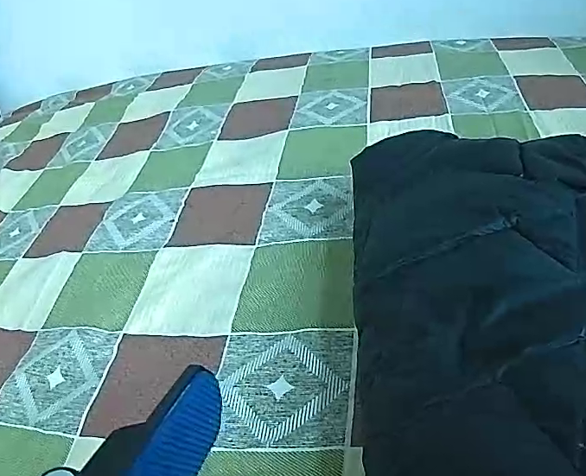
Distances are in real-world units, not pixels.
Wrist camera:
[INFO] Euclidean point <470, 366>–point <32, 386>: 36.5 centimeters
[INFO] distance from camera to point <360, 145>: 61.3 centimeters
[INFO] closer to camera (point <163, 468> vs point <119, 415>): point <163, 468>
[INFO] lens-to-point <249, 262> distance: 49.1 centimeters
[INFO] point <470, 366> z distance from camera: 22.5 centimeters
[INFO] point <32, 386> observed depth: 40.9 centimeters
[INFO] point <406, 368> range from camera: 25.1 centimeters
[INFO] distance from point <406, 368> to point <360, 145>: 40.1 centimeters
